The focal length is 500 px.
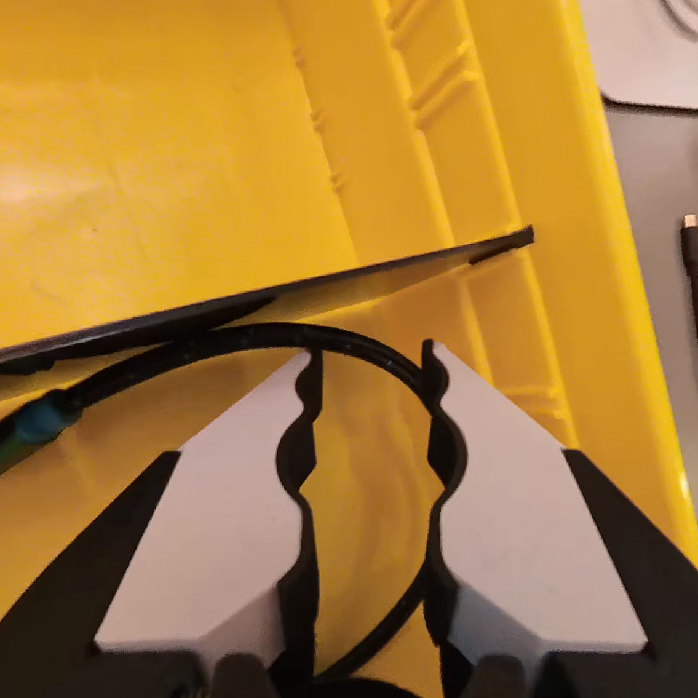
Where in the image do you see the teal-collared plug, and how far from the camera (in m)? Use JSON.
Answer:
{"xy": [0, 441], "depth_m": 0.115}

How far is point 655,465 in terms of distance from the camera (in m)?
0.12

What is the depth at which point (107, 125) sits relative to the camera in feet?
0.55

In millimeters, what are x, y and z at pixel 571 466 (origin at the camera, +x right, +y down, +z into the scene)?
(41, 22, 85)

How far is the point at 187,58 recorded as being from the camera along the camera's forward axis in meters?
0.18

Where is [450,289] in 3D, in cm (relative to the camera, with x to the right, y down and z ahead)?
(3.3, -1.8, 16.0)

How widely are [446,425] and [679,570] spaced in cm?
4.6

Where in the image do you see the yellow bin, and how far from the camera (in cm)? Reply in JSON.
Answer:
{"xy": [595, 194], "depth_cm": 11.6}

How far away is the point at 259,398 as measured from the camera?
108 millimetres

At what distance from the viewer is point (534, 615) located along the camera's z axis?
0.06 m

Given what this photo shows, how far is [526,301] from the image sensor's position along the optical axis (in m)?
0.14

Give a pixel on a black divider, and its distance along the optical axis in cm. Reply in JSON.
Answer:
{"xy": [166, 316], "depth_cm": 8.8}

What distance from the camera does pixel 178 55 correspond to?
0.588 ft

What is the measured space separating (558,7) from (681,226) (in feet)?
0.79

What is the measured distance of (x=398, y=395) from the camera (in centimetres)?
19.7

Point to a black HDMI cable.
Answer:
(231, 338)

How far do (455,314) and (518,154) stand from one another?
0.163 ft

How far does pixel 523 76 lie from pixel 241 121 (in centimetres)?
10.0
